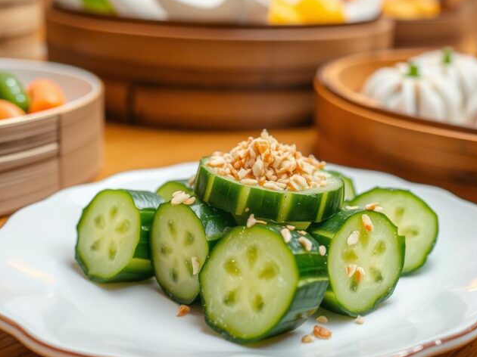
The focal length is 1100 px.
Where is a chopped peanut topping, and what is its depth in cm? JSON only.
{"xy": [269, 164], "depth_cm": 41.8}
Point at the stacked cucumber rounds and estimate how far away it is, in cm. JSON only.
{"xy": [259, 239], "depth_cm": 37.8}
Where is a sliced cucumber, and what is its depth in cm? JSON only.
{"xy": [269, 198], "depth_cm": 39.8}
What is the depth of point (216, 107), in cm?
64.0
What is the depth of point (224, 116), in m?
0.642
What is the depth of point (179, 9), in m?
0.634
